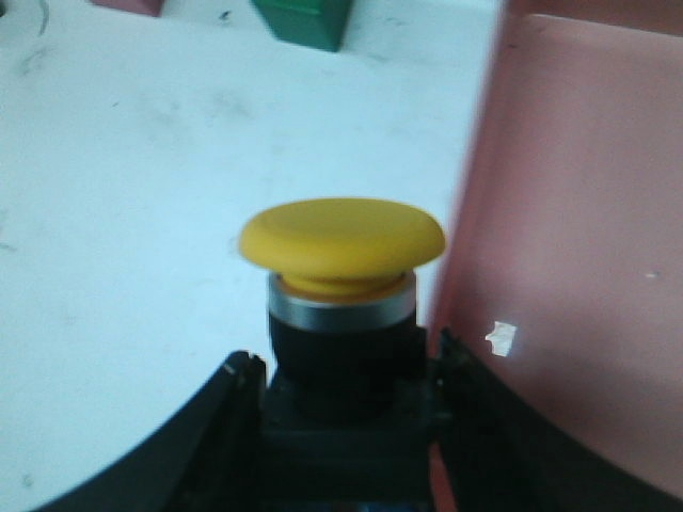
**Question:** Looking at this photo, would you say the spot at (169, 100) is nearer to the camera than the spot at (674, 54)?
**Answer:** No.

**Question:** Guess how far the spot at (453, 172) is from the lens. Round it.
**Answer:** Its depth is about 34 centimeters.

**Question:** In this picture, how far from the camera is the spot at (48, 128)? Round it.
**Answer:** Depth: 41 centimeters.

